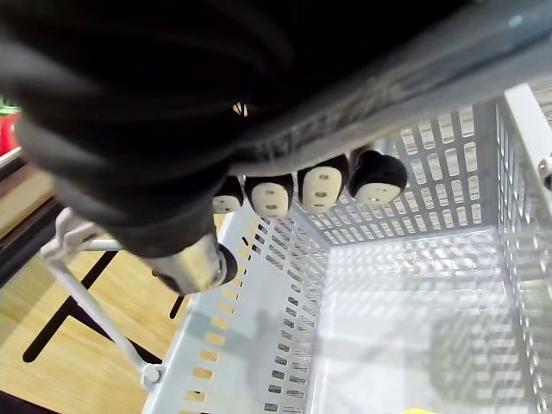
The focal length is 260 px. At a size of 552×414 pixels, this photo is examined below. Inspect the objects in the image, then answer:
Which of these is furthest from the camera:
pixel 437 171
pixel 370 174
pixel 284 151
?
pixel 437 171

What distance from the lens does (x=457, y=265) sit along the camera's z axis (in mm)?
301

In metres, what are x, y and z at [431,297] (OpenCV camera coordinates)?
(0.187, 0.093, 0.300)

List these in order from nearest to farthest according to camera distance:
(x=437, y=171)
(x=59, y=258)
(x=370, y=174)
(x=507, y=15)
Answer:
(x=507, y=15)
(x=370, y=174)
(x=59, y=258)
(x=437, y=171)

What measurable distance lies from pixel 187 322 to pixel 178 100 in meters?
0.187

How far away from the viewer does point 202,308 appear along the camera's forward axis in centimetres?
21.0

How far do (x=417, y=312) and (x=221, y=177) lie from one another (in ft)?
1.047

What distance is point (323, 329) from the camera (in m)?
0.343

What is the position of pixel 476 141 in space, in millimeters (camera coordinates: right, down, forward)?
(174, -63, 218)

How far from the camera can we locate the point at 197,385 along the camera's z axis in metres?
0.204

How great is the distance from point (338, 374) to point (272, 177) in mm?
304

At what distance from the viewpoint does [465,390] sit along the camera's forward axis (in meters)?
0.247

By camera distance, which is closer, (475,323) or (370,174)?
(370,174)

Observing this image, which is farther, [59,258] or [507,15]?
[59,258]

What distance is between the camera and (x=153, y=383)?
0.594ft

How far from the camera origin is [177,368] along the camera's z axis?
19.2 cm

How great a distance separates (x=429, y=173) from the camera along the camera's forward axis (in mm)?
254

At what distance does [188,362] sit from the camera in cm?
19.7

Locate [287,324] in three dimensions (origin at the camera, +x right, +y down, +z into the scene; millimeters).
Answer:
(22, 127, 308)

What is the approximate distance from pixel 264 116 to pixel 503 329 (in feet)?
1.083

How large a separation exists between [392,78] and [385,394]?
0.330 m

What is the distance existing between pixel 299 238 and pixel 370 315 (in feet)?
0.423

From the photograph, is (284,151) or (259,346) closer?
(284,151)
